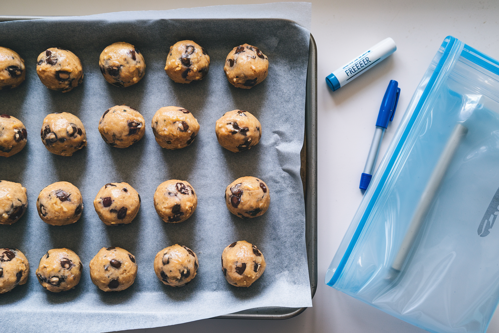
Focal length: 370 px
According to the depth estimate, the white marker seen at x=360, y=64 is 15.5 inches from the camera.
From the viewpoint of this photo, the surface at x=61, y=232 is 15.1 inches away.
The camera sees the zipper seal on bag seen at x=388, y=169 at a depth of 14.4 inches.
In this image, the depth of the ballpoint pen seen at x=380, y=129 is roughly 15.6 inches.
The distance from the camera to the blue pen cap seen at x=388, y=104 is 15.6 inches.
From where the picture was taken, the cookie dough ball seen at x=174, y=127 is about 14.3 inches away.
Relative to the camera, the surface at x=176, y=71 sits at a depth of 14.6 inches.
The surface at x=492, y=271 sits 14.1 inches from the camera.
